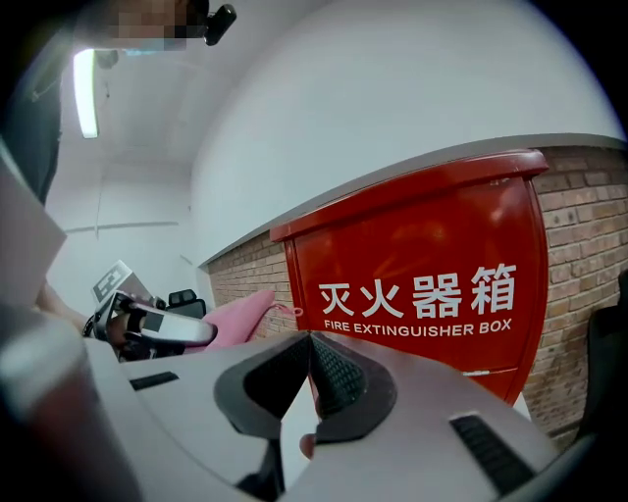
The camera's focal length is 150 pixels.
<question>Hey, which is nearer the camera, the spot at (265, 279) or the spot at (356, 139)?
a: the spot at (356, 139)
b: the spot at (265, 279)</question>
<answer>a</answer>
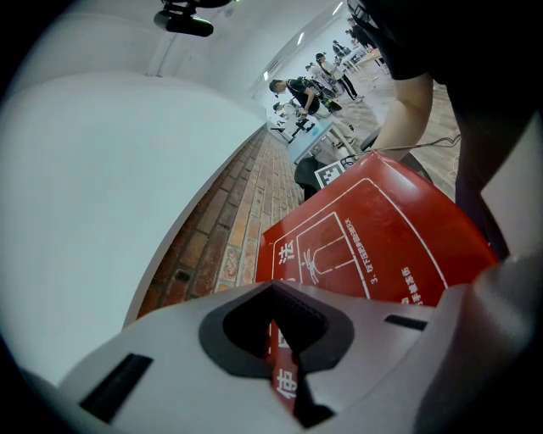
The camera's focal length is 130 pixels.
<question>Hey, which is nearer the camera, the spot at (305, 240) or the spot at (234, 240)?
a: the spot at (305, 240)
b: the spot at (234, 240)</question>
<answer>a</answer>
